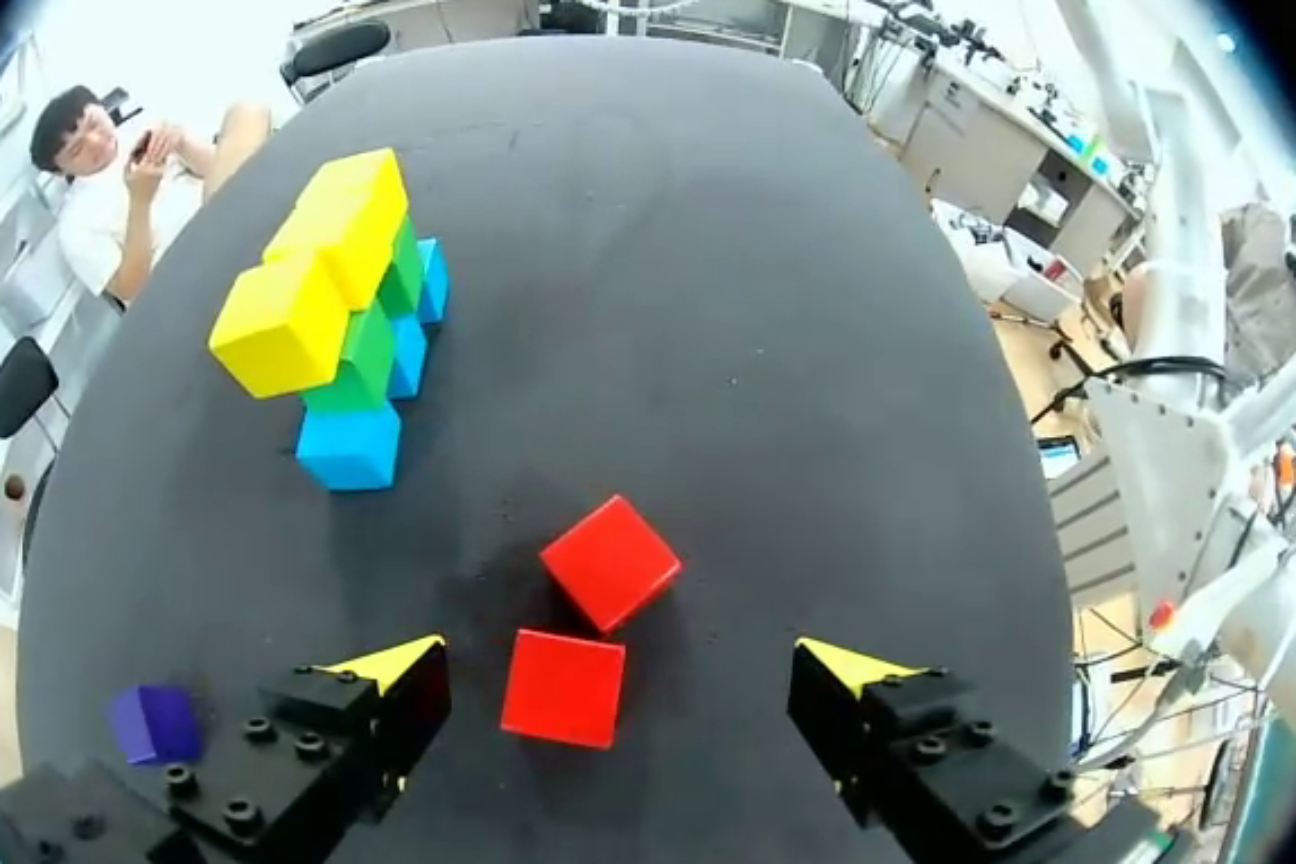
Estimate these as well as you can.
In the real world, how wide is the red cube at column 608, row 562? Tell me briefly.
roughly 3.1 cm
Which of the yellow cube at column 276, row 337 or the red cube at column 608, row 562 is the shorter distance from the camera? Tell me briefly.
The yellow cube.
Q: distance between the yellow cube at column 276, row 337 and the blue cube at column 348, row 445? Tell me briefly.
approx 5.4 cm
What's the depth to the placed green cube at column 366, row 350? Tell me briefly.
Around 13.8 cm.
